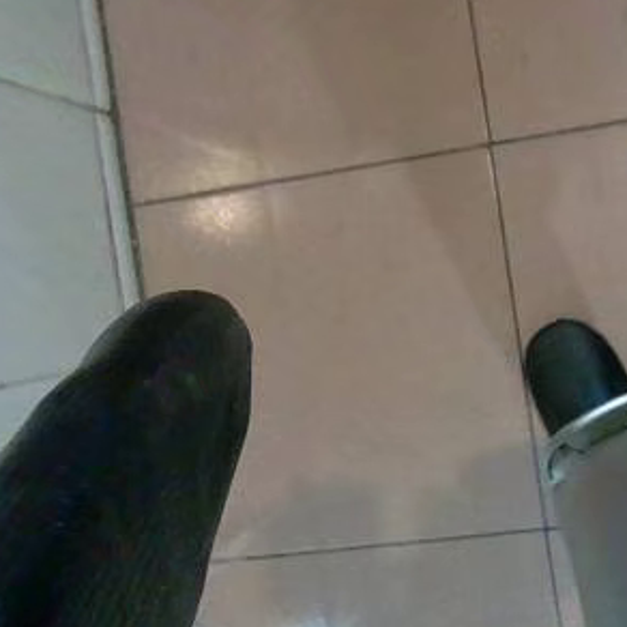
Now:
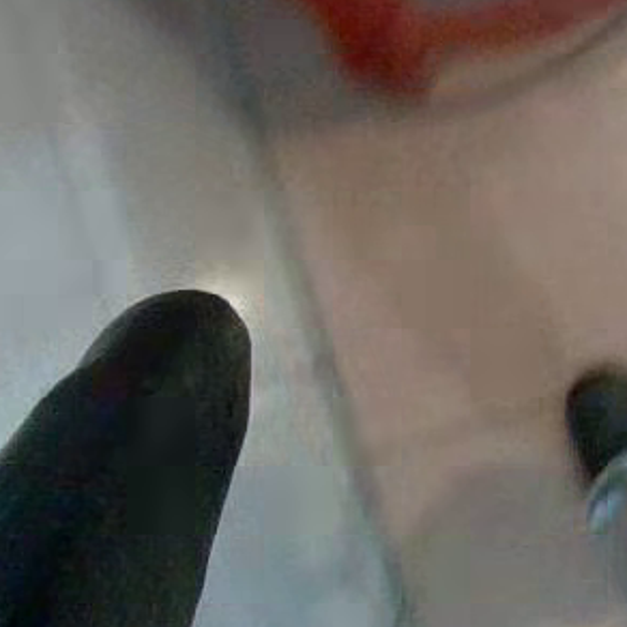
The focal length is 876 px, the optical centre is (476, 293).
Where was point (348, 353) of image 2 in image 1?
[140, 106]
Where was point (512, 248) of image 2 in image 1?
[299, 23]
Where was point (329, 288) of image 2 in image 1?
[130, 43]
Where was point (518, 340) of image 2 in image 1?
[294, 112]
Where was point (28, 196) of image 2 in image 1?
out of view
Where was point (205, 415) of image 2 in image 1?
on the gripper
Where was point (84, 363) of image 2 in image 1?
on the gripper
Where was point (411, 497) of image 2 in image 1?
[179, 250]
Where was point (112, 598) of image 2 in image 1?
on the gripper
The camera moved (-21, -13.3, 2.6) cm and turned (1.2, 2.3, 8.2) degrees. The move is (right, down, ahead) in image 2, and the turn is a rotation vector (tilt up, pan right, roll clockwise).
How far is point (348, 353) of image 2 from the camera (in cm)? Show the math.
Match in image 1: (140, 106)
Lens distortion: small
Corrected for the turn = (140, 106) rotated by (-1.2, -2.3, -8.2) degrees = (78, 175)
Parallax in x = 78 - 348 = -270 px
Pixels from centre = 78 - 476 = -398 px
Depth = (focal length × move right - pixels from centre × move ahead) / parallax = (876 × (-21) - (-398) × 2.6) / (-270) = (-18396 - (-1034.8)) / (-270) = -17361.2 / (-270) = 64.3 cm
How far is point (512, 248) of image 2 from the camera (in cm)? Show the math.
Match in image 1: (299, 23)
Lens distortion: small
Corrected for the turn = (299, 23) rotated by (-1.2, -2.3, -8.2) degrees = (228, 71)
Parallax in x = 228 - 512 = -284 px
Pixels from centre = 228 - 476 = -248 px
Depth = (focal length × move right - pixels from centre × move ahead) / parallax = (876 × (-21) - (-248) × 2.6) / (-284) = (-18396 - (-644.8)) / (-284) = -17751.2 / (-284) = 62.5 cm
